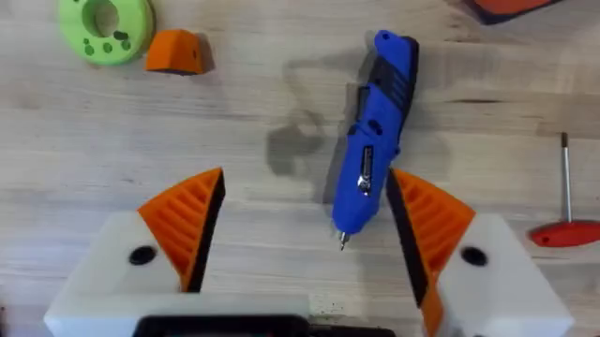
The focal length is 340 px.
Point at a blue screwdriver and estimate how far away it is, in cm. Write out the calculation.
Position in the image: (376, 140)
Opposite edges: (350, 235), (400, 36)
Size in the image = √((400 - 350)² + (235 - 36)²) = 205 px
True size ≈ 20.0 cm
Depth = focal length · true size / size in the image = 340 · 20.0 / 205 = 33.2 cm
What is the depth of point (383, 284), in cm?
40.8
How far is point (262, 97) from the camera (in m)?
0.36
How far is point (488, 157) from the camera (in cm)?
37.1
